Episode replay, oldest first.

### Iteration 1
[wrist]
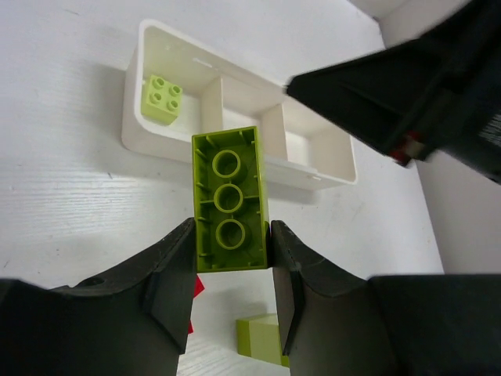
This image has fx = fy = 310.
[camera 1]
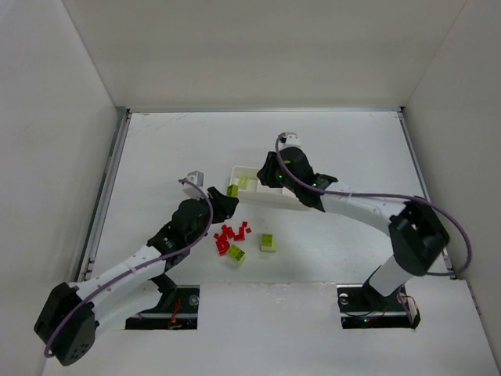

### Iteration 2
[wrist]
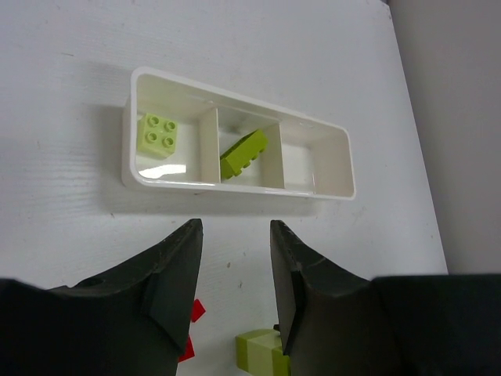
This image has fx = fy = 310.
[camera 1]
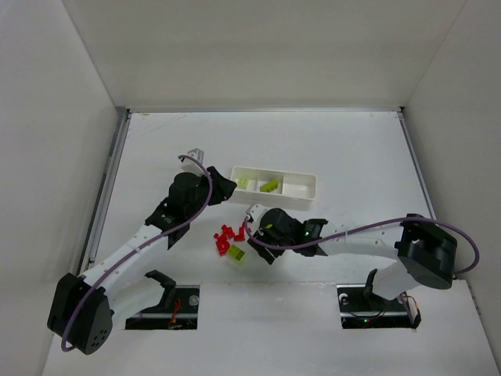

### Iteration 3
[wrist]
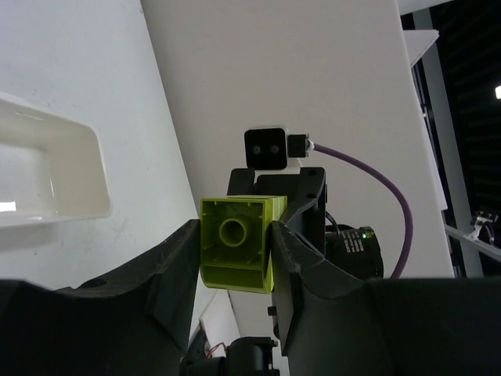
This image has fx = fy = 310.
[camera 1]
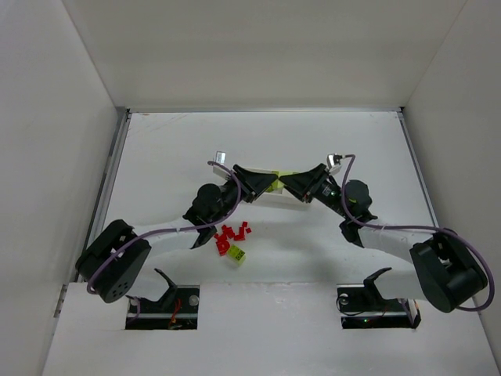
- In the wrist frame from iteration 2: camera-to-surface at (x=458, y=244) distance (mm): 690
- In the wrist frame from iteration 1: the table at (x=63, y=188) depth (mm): 226
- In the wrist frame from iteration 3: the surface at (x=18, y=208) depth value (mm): 276
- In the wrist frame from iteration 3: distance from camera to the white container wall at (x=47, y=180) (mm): 313
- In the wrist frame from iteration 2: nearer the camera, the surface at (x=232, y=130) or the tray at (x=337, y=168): surface at (x=232, y=130)
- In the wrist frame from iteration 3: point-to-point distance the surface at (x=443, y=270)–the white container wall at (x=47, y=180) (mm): 792
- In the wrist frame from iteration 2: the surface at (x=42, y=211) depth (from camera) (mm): 236
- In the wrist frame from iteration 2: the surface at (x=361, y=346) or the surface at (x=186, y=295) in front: surface at (x=361, y=346)
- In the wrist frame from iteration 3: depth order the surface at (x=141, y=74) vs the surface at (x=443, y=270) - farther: surface at (x=443, y=270)
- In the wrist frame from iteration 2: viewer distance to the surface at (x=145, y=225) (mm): 283
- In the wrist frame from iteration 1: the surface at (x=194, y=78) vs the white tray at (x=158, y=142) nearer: white tray at (x=158, y=142)
